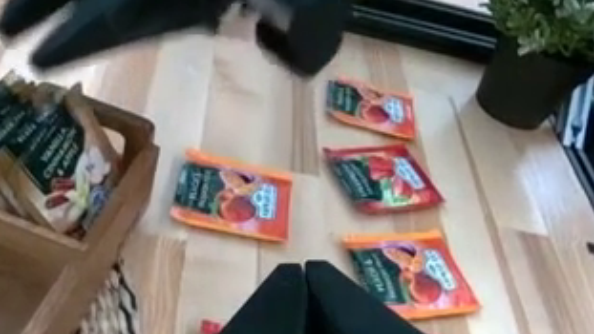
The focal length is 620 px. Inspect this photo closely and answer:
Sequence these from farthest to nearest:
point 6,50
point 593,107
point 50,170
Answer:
point 593,107
point 6,50
point 50,170

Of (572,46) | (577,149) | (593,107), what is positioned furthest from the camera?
(593,107)

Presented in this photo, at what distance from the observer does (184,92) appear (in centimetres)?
47.2

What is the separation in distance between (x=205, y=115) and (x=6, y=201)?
201mm

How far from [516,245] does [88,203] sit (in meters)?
0.302

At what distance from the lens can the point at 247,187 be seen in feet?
1.343

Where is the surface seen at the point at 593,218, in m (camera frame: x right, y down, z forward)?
(0.231, 0.041, 0.503)

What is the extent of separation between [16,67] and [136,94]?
8.9cm

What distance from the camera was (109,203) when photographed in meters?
0.302

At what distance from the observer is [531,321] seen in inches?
15.89

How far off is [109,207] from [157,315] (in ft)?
0.220

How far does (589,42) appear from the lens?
48.5 cm

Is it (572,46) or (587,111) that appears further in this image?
(587,111)

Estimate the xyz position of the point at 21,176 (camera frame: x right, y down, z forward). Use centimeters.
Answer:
(-12.3, 0.4, 26.8)

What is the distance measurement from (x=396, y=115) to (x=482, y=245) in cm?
13.7

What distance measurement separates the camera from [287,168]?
0.443 meters

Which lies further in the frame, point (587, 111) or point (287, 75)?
point (587, 111)

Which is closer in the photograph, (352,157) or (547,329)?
(547,329)

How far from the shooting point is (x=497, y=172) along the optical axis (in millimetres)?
512

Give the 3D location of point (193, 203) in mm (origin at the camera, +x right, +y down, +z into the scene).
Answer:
(-66, 23, 386)

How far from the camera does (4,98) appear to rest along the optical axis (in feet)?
0.987

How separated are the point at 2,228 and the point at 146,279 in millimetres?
88

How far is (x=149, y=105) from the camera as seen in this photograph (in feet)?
1.474
